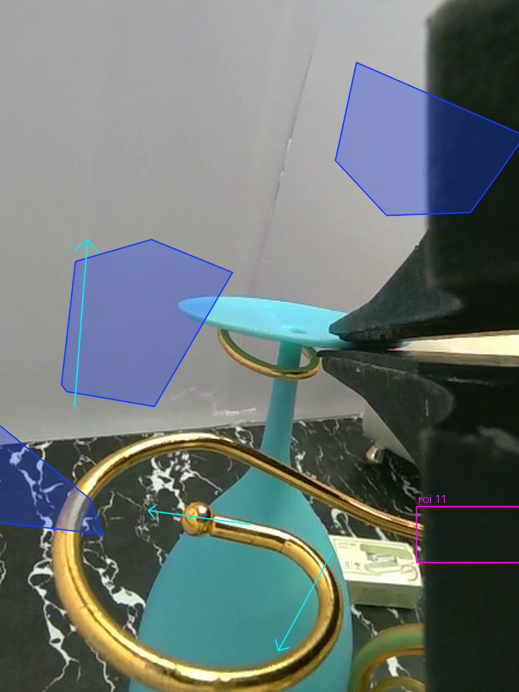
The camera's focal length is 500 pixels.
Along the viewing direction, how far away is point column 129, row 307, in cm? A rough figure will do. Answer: 61 centimetres
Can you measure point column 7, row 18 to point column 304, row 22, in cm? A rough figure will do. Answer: 30 centimetres
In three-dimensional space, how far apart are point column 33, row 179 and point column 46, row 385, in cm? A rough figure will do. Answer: 24 centimetres
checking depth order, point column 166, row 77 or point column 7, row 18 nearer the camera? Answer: Point column 7, row 18
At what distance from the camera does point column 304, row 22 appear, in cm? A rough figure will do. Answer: 54 centimetres
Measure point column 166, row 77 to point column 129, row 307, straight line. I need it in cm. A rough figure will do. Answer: 26 centimetres
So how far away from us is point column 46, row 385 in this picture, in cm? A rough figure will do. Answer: 60 centimetres
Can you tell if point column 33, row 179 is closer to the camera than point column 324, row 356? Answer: No
